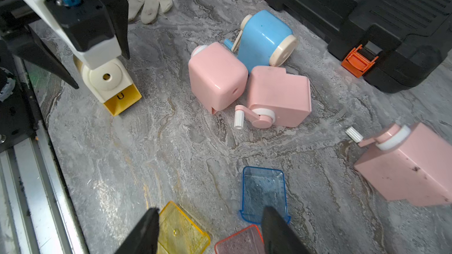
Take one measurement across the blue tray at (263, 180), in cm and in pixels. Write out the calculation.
Actual size ~ 5.5 cm
Edges: (242, 194), (285, 197)
Apparent size = sqrt((285 - 242)**2 + (197 - 194)**2) = 43 px
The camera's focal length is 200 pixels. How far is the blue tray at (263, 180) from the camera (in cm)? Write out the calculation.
Distance = focal length * actual size / apparent size = 200 * 5.5 / 43 = 25.6 cm
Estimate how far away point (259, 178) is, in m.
0.259
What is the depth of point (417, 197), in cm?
20.8
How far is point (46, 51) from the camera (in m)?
0.200
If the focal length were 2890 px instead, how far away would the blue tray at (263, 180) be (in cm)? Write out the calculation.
Distance = focal length * actual size / apparent size = 2890 * 5.5 / 43 = 369.7 cm
